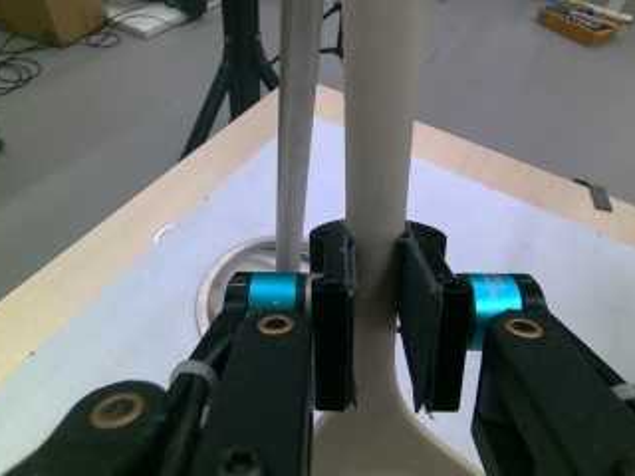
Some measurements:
### the depth at the spot at (42, 397)?
304 millimeters

### How far is the spot at (628, 90) from where the picture was taken?
2100 millimeters

### If you stretched a string from the spot at (368, 90) straight to the spot at (628, 90), how long would it be?
2648 millimeters

### Depth-wise, the spot at (251, 22) or the spot at (368, 90): which comes first?
The spot at (368, 90)

### The spot at (217, 22) — depth?
2059 millimeters

### How far does the camera sit from the spot at (368, 42)?
78 millimeters

### Checking: how far is the spot at (362, 173) from my camera right now?
87 millimeters

